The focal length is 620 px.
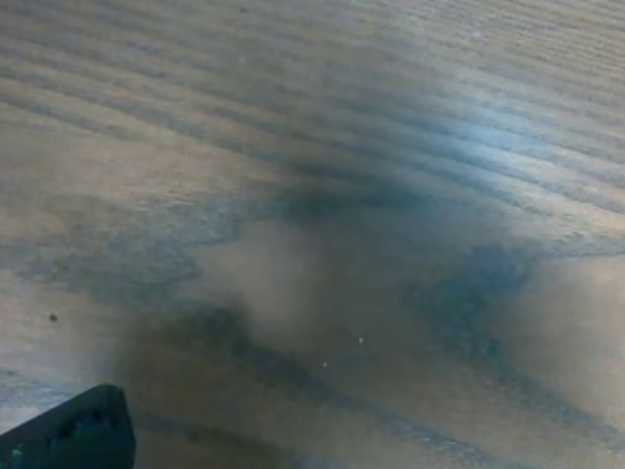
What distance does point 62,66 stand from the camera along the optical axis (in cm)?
19.9

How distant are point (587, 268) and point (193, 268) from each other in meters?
0.122

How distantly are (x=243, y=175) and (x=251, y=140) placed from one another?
0.011m

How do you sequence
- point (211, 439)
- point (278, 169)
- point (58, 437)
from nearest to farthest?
point (58, 437), point (211, 439), point (278, 169)

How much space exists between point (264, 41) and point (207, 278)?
0.080 m

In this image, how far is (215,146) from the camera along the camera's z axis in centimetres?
19.5

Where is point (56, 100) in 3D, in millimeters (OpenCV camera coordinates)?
(-74, -40, 196)

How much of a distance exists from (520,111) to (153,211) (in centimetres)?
12.3

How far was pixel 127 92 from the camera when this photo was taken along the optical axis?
7.80 inches

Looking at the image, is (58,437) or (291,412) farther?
(291,412)

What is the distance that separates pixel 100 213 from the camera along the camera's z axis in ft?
0.617

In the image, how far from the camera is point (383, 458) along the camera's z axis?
17.4cm

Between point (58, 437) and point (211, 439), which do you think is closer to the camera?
point (58, 437)

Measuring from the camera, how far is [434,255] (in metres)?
0.191

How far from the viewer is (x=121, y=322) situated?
7.11 inches

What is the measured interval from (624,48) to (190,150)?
161 millimetres

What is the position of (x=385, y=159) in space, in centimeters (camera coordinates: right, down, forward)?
(2.3, -2.4, 19.8)

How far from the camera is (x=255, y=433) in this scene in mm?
175

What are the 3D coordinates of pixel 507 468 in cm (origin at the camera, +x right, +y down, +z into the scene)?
(5.6, 6.7, 17.5)

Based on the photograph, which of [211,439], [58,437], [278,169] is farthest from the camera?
[278,169]

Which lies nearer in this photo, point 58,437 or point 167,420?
point 58,437

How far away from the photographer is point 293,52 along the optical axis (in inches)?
8.10

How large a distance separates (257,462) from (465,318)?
0.071 meters
